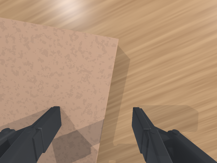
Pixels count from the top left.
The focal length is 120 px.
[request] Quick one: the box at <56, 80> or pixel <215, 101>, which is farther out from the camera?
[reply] Pixel <215, 101>.
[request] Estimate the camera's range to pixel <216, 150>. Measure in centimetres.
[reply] 18.5 centimetres.
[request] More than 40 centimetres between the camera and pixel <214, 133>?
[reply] No.
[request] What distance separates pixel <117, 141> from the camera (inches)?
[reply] 7.2 inches.
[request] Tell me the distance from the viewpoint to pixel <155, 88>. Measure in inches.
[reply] 6.5 inches.
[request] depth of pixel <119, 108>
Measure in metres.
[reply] 0.171 metres.
